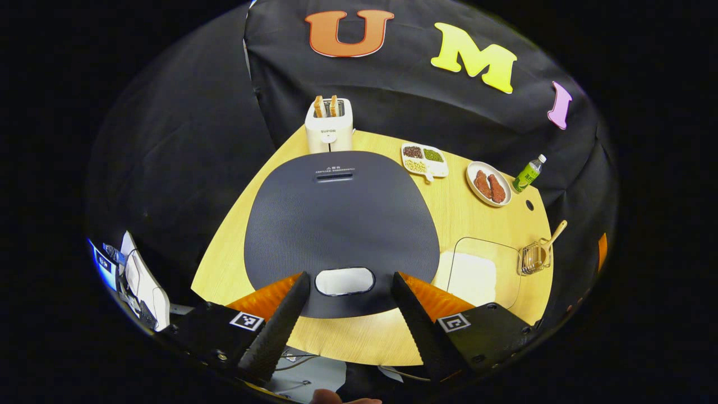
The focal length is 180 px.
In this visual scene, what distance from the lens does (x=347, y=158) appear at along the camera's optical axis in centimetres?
22.5

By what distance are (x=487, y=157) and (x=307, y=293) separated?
2.672 ft

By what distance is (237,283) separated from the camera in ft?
0.946

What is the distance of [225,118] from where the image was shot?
1.619 ft

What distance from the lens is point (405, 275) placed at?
0.461 feet

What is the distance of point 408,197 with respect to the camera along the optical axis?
0.196 meters

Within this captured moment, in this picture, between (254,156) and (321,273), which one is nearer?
(321,273)

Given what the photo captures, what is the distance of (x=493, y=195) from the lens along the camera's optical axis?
1.466ft

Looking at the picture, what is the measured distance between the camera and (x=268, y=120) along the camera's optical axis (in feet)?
2.203

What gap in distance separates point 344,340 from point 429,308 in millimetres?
275

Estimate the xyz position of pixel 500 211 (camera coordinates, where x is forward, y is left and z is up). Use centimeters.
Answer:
(43.2, -45.4, -2.3)

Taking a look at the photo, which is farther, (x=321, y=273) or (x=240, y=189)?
(x=240, y=189)

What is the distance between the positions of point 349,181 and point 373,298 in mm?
144

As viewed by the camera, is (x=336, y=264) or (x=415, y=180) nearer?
(x=336, y=264)

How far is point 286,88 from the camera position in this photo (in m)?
0.529

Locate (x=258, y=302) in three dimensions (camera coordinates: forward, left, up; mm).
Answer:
(90, 65, -74)

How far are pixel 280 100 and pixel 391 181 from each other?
2.283 feet

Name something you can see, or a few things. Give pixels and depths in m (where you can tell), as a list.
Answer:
- pale button (344, 281): 0.147 m
- wire holder (534, 258)
- cooker (342, 224): 0.176 m
